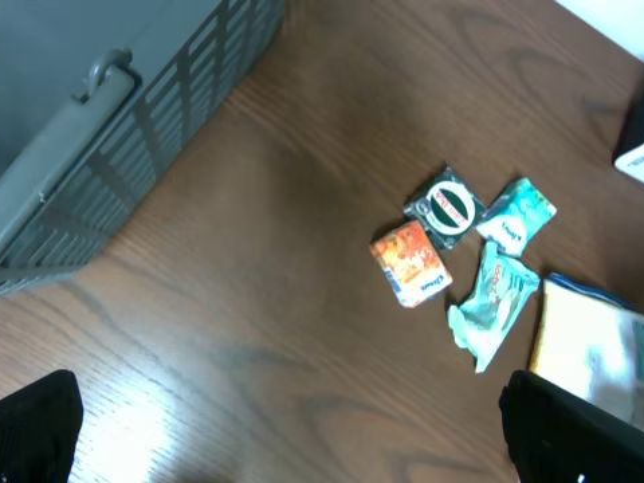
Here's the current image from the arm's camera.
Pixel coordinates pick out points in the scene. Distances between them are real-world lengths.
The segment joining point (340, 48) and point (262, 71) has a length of 0.093 m.
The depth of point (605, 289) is 0.521 m.
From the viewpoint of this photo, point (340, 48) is 0.484 m away.
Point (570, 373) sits 0.485 m from the camera.
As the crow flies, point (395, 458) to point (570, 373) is 0.212 m.
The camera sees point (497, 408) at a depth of 0.474 m.
